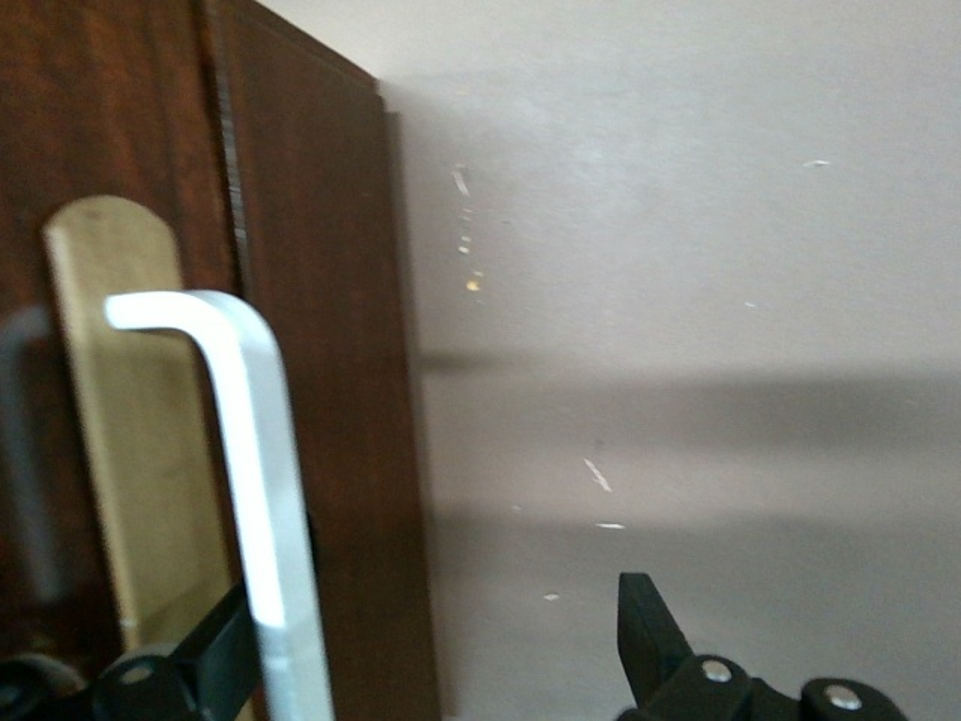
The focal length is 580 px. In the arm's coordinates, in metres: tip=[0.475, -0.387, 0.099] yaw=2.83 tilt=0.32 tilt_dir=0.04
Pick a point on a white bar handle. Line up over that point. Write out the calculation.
White bar handle: at (248, 496)
Spot straight below the gripper: (534, 457)
Error right in the image: about -0.024 m
Error up in the image: about 0.045 m (measured in the arm's xy plane; from this camera angle, the point appears below the landing spot)
Image right, in the arm's axes = (cos(yaw), sin(yaw)) = (cos(2.83), sin(2.83)) = (-0.952, 0.307)
Image up, in the arm's axes = (-sin(yaw), cos(yaw)) = (-0.307, -0.952)
Move = error right * image right + error up * image up = -0.024 * (-0.952, 0.307) + 0.045 * (-0.307, -0.952) = (0.009, -0.050) m
Target = tip + move = (0.475, -0.387) + (0.009, -0.050) = (0.484, -0.437) m
Length of the move = sqrt(0.009^2 + (-0.050)^2) = 0.051 m
Already lined up (within 0.02 m)? 0.051 >= 0.02, so no
